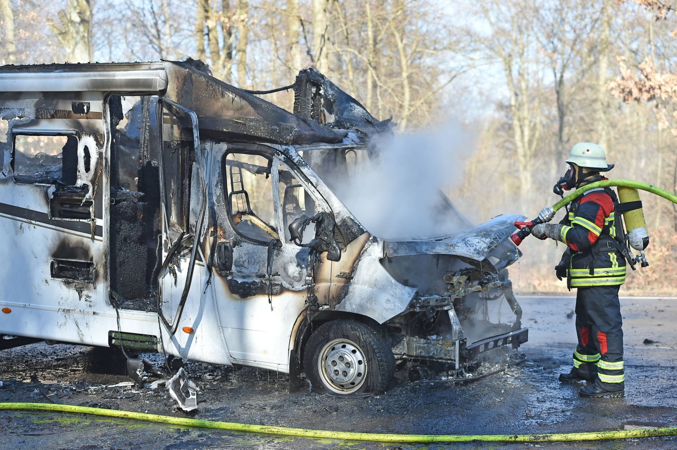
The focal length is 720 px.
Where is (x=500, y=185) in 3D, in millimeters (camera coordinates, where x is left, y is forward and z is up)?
(-7984, 35812, 1973)

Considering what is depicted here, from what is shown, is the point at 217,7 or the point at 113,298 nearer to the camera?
the point at 113,298

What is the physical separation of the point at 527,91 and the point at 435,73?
6.15 meters

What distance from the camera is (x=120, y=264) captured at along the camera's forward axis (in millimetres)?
6387

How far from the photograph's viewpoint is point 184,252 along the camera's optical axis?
20.1ft

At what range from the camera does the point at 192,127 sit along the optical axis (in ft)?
19.9

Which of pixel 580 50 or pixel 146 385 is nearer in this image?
pixel 146 385

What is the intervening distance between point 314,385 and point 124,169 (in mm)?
3151

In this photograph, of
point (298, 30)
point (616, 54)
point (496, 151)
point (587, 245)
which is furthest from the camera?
point (496, 151)

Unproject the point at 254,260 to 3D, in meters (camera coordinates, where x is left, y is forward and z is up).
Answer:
(0.69, 5.94, -0.29)

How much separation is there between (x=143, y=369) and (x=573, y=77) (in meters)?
24.9

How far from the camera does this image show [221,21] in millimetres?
18438

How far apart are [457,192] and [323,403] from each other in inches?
920

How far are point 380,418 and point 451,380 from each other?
2.96 feet

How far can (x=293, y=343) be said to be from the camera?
583 cm

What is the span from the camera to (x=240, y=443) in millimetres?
4859

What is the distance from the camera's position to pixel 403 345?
5855 mm

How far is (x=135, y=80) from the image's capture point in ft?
19.9

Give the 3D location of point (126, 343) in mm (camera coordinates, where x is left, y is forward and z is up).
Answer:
(1860, 6363, -1042)

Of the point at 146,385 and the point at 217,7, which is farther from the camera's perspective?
the point at 217,7

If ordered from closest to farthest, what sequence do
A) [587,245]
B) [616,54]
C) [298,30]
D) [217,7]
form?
1. [587,245]
2. [298,30]
3. [217,7]
4. [616,54]

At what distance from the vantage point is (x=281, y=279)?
584 centimetres

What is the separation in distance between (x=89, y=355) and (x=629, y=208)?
551 cm
